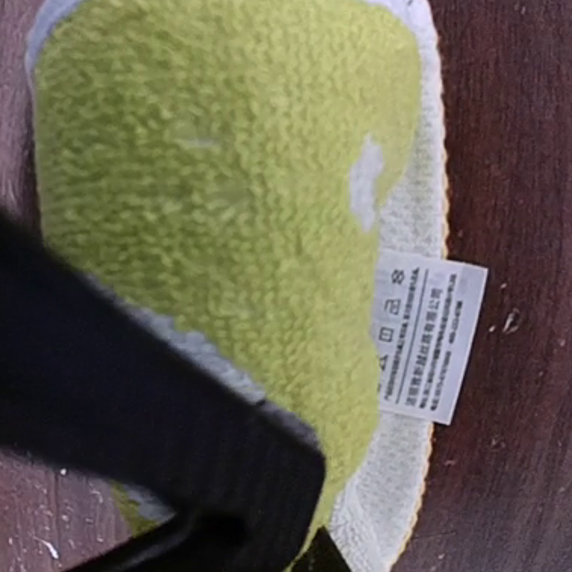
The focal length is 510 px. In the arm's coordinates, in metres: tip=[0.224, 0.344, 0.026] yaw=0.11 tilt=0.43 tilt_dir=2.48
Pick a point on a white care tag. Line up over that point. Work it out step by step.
White care tag: at (425, 298)
Going straight down, the gripper lands at: (256, 480)
Offset right in the image ≈ 0.033 m
Offset up in the image ≈ 0.045 m
Image right, in the arm's axes = (cos(yaw), sin(yaw)) = (cos(0.11), sin(0.11)) = (0.994, 0.110)
Image up, in the arm's axes = (-sin(yaw), cos(yaw)) = (-0.110, 0.994)
Move = offset right × image right + offset up × image up = 0.033 × (0.994, 0.110) + 0.045 × (-0.110, 0.994) = (0.028, 0.048) m
Goal = tip + move = (0.224, 0.344) + (0.028, 0.048) = (0.252, 0.392) m
Distance to move = √(0.028² + 0.048²) = 0.056 m
Lined up before moving (within 0.02 m)? 0.056 ≥ 0.02, so no
